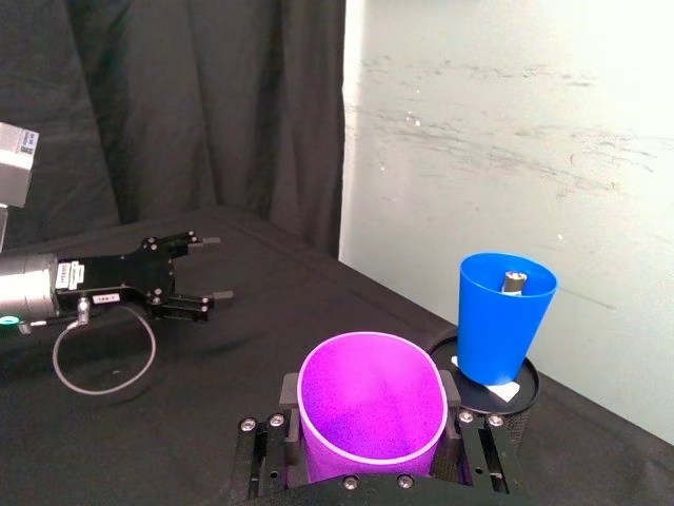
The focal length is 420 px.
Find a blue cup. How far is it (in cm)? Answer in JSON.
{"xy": [499, 324], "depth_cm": 26.6}
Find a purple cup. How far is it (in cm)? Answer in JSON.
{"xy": [371, 392], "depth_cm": 16.7}
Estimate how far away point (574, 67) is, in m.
0.60
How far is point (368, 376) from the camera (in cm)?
16.6
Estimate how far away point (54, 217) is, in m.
0.72
